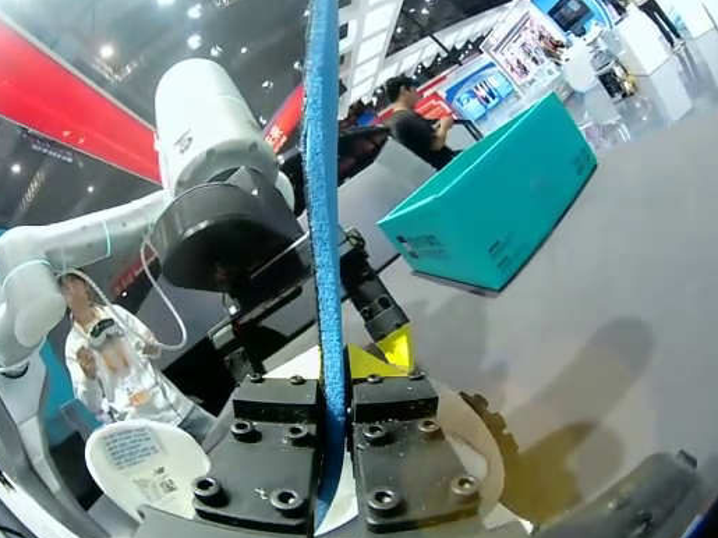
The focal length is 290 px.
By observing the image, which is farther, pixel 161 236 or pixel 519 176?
pixel 519 176

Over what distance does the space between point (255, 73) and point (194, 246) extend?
658.2cm

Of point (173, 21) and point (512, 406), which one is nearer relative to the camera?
point (512, 406)

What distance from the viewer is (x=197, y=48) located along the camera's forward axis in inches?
141.94

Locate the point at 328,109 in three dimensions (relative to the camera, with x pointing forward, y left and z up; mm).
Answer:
(71, 8, 43)

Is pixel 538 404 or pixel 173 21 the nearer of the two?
pixel 538 404

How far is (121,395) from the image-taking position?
929mm

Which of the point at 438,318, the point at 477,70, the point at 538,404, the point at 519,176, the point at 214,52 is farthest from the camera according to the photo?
the point at 477,70

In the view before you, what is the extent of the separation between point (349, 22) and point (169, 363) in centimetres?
698.8

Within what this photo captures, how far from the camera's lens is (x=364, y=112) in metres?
6.47

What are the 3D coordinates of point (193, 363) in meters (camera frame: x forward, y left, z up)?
(2.315, 1.493, -0.904)

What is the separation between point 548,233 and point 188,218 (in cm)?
39.9

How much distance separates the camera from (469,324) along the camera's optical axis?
32.7cm

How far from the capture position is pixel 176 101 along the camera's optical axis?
207 mm

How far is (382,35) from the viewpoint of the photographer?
18.143ft

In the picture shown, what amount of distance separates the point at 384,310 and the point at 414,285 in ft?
1.43

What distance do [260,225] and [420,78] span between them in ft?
25.98

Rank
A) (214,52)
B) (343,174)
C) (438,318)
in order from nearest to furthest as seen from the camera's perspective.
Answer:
(438,318)
(343,174)
(214,52)

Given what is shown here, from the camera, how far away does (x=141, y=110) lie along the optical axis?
3.95m

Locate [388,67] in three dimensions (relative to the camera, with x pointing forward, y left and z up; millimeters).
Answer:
(6096, -829, 4958)

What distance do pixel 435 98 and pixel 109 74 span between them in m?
7.03

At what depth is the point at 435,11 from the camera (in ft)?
17.17

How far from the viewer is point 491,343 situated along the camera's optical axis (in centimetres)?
26.4
